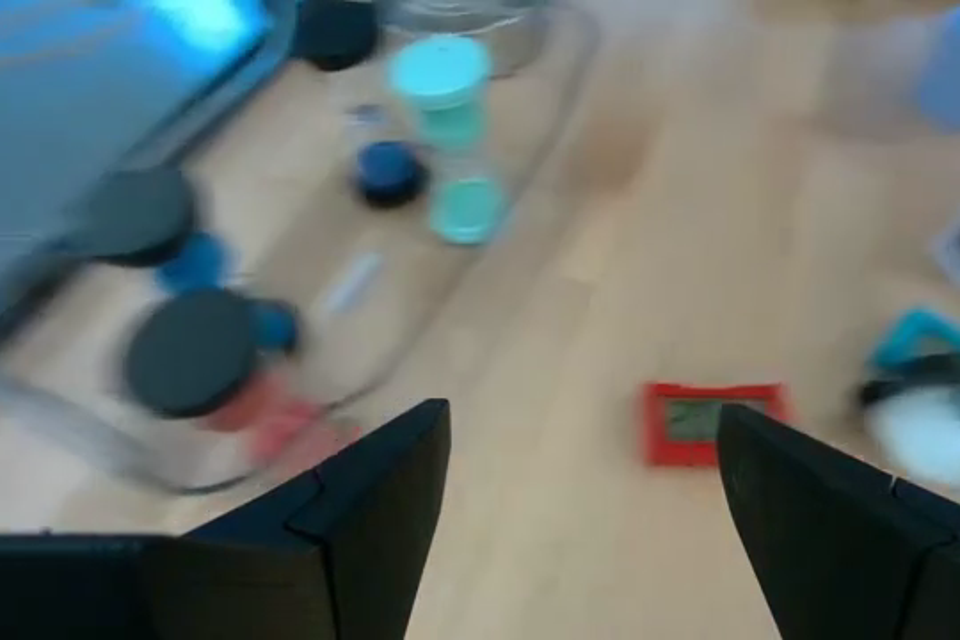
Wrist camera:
<question>Sweeping across the picture rightward, which of the teal sand timer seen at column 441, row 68 or the red clock gets touched first?
1. the red clock
2. the teal sand timer</question>
<answer>2.</answer>
<question>If this photo were printed on clear film and viewed from the front, would the red clock be on the right or left of the teal sand timer?
1. right
2. left</question>
<answer>1.</answer>
<question>Trimming the image from the bottom edge upward, which of the red clock or the teal sand timer stays visible longer?
1. the red clock
2. the teal sand timer</question>
<answer>2.</answer>
